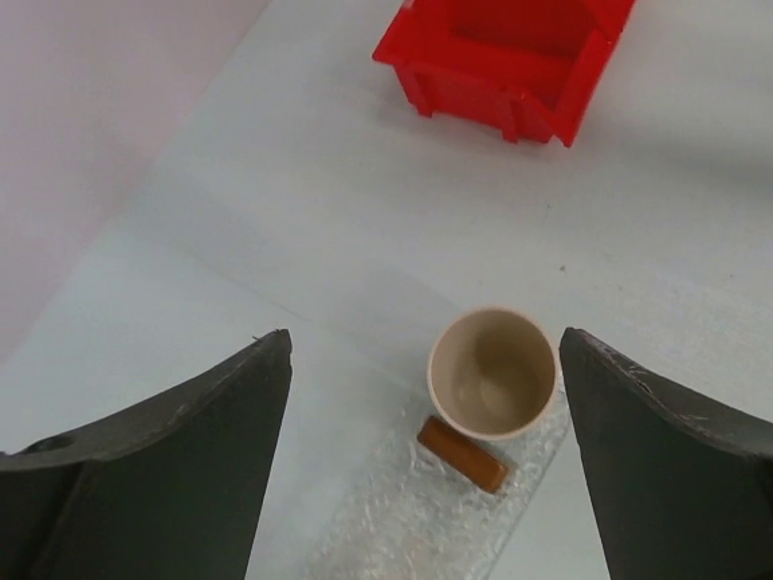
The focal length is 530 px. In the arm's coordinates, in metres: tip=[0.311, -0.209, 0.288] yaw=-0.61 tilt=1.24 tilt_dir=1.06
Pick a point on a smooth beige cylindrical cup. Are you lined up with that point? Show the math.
Smooth beige cylindrical cup: pixel (493, 377)
Spot straight below the gripper: (526, 402)
Gap right in the picture ≈ -0.025 m
Gap up in the picture ≈ 0.019 m
Picture right, in the arm's axes = (cos(yaw), sin(yaw)) = (cos(-0.61), sin(-0.61)) = (0.820, -0.573)
Picture up, in the arm's axes = (-sin(yaw), cos(yaw)) = (0.573, 0.820)
Move = gap right · picture right + gap up · picture up = -0.025 · (0.820, -0.573) + 0.019 · (0.573, 0.820) = (-0.010, 0.030) m
Goal = tip + move = (0.311, -0.209) + (-0.010, 0.030) = (0.301, -0.179) m
Distance to move = √((-0.010)² + 0.030²) = 0.032 m
Lined up (within 0.02 m)? 0.032 ≥ 0.02, so no
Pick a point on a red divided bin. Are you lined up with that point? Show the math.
Red divided bin: pixel (502, 36)
Spot straight below the gripper: (526, 402)
Gap right in the picture ≈ -0.001 m
Gap up in the picture ≈ 0.346 m
Picture right, in the arm's axes = (cos(yaw), sin(yaw)) = (cos(-0.61), sin(-0.61)) = (0.820, -0.573)
Picture up, in the arm's axes = (-sin(yaw), cos(yaw)) = (0.573, 0.820)
Move = gap right · picture right + gap up · picture up = -0.001 · (0.820, -0.573) + 0.346 · (0.573, 0.820) = (0.197, 0.284) m
Goal = tip + move = (0.311, -0.209) + (0.197, 0.284) = (0.508, 0.075) m
Distance to move = √(0.197² + 0.284²) = 0.346 m
Lined up (within 0.02 m)? 0.346 ≥ 0.02, so no
